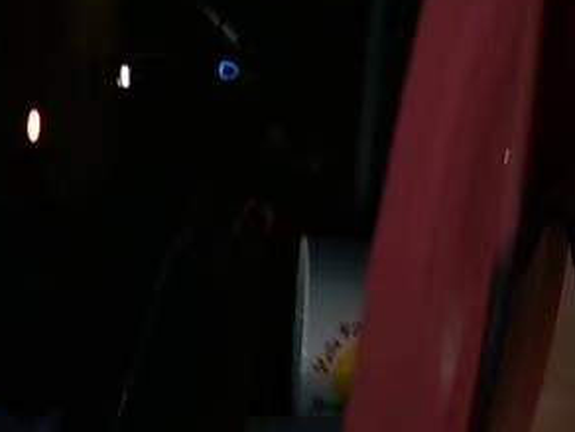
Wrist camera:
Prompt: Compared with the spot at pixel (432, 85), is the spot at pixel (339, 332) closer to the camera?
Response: no

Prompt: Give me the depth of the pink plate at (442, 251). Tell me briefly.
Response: Estimated at 9 in.

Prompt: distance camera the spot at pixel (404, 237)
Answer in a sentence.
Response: It's about 10 in away.

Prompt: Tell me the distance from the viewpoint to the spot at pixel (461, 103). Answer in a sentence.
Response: The camera is 9 in from the spot at pixel (461, 103).

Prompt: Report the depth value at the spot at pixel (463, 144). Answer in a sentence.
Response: It's roughly 9 in from the lens.

